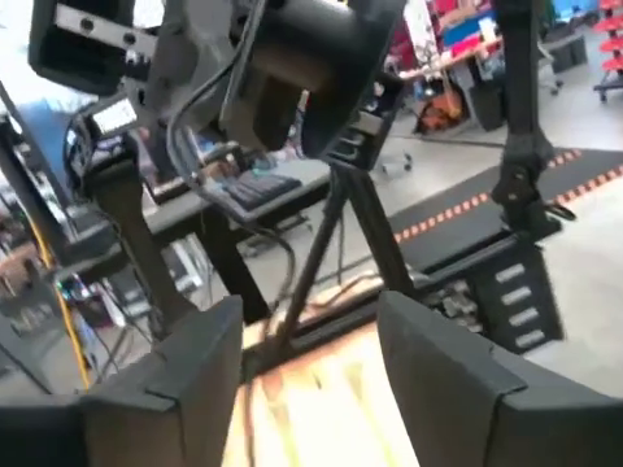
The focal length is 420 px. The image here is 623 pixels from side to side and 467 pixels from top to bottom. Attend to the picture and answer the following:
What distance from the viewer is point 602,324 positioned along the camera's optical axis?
1.562m

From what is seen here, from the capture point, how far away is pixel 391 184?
4.010m

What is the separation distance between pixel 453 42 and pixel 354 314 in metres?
4.670

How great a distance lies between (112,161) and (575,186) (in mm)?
2782

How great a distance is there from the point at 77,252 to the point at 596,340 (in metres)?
1.677

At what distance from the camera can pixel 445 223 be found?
2730 mm

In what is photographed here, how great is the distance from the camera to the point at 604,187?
247.6 cm

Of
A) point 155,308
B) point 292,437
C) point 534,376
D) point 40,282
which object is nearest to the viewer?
point 534,376

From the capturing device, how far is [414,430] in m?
0.087

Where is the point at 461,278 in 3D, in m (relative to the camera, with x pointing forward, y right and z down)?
(0.728, 0.250, 0.076)

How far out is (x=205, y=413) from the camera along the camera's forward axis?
0.065m

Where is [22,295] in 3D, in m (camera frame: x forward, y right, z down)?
(3.053, -2.228, 0.476)

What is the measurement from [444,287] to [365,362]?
0.200 m

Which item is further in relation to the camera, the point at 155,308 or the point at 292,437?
the point at 155,308

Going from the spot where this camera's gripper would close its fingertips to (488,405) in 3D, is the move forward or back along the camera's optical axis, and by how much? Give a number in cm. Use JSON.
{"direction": "back", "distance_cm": 4.7}

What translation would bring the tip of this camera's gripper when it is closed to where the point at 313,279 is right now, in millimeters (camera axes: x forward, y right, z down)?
(566, 0, 54)

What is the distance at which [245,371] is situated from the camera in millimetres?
697

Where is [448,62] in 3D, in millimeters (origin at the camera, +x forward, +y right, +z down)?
(4476, 1405, -1766)

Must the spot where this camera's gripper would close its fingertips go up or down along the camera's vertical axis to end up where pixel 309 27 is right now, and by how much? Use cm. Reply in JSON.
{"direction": "up", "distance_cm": 7.6}

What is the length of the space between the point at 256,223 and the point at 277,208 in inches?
2.66

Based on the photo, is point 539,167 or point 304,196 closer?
point 539,167

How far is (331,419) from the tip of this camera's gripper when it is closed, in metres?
0.489

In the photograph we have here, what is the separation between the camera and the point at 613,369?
1375 mm

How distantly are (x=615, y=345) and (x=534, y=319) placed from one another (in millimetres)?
972

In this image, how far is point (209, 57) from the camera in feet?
0.594

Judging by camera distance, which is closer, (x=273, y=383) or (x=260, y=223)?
(x=273, y=383)

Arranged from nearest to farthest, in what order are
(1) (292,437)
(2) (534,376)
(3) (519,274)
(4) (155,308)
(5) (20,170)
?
1. (2) (534,376)
2. (1) (292,437)
3. (4) (155,308)
4. (3) (519,274)
5. (5) (20,170)
